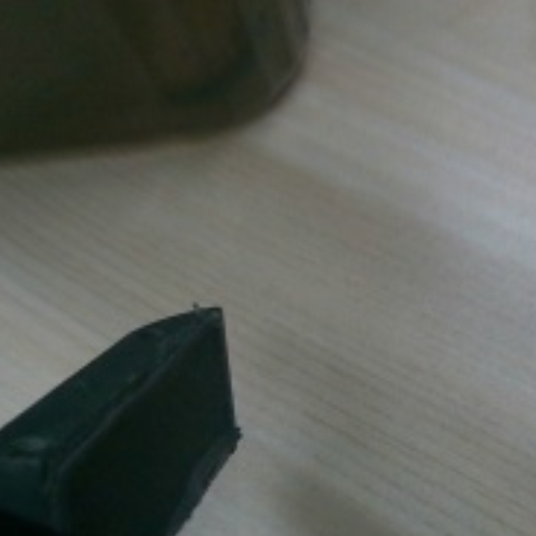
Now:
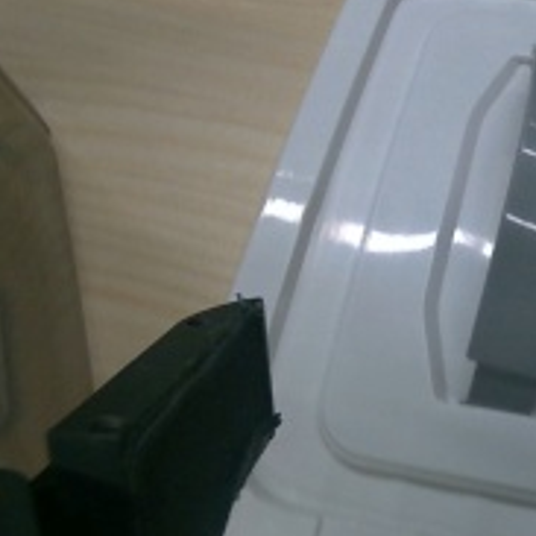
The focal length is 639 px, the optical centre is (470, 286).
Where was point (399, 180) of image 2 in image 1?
out of view
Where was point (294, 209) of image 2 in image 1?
out of view
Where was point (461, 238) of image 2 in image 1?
out of view
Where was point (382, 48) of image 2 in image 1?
out of view
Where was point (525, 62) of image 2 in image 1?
out of view
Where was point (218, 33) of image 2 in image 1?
out of view
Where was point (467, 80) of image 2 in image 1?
out of view
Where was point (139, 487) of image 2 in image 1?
on the gripper
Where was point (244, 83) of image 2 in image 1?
out of view
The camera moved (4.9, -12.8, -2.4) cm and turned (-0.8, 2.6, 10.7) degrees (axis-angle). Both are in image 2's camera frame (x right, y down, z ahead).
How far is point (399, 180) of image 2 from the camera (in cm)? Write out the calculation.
In image 1: out of view, so can't triangulate
Depth ≈ 21.4 cm
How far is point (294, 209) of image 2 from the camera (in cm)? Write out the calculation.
In image 1: out of view, so can't triangulate
Depth ≈ 20.8 cm
